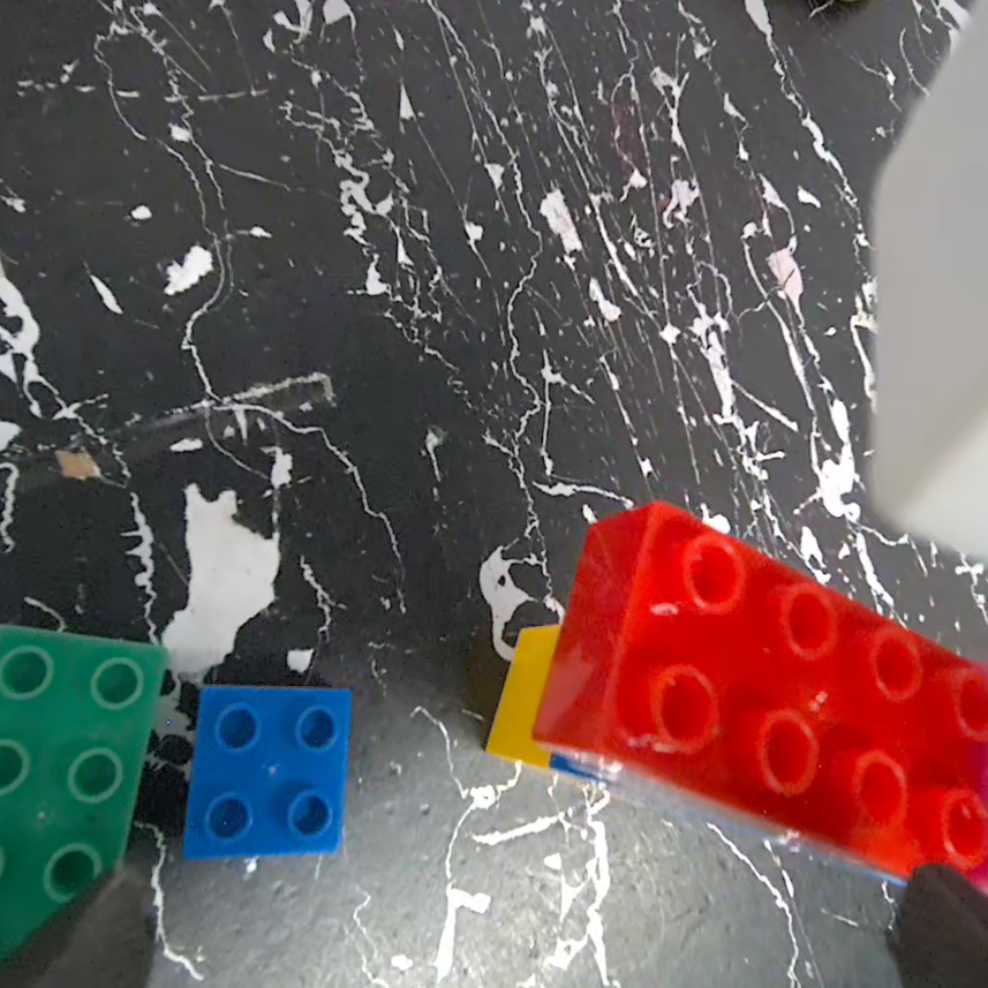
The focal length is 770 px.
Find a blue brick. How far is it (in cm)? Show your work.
Location: (266, 796)
Opposite edges: (193, 771), (346, 777)
Size in pixels = √((346 − 193)² + (777 − 771)²) = 153 px
Real size ≈ 3.1 cm
Distance from the camera = focal length × real size ÷ size in pixels = 770 × 3.1 ÷ 153 = 15.6 cm
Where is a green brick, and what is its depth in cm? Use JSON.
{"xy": [36, 824], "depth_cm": 14.3}
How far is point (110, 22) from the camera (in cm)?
20.0
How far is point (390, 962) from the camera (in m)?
0.181
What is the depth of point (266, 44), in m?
0.217
